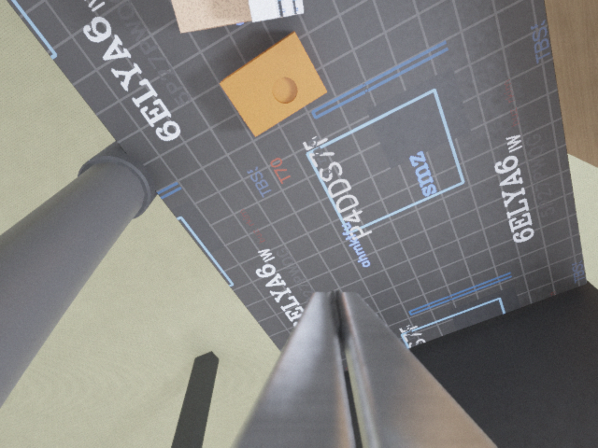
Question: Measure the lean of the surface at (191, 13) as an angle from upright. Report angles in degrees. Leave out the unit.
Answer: 90

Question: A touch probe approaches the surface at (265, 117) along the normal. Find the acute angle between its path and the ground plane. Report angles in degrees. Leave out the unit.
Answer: 90

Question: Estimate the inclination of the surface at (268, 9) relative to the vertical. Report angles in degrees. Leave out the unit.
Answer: 79

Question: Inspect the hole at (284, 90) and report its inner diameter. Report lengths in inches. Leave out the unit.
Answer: 1

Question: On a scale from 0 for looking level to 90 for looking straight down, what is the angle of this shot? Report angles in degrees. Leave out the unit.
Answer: 61

